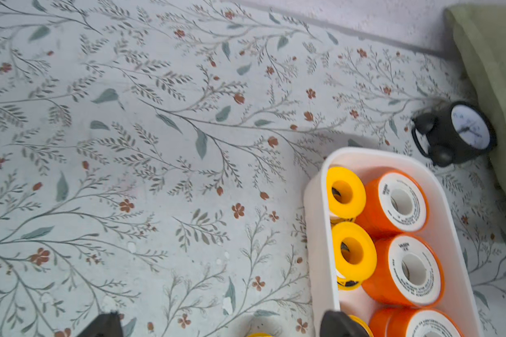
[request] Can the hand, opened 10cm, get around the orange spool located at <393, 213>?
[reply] yes
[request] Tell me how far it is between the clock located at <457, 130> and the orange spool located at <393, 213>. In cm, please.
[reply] The estimated distance from the orange spool located at <393, 213> to the clock located at <457, 130> is 21.7cm.
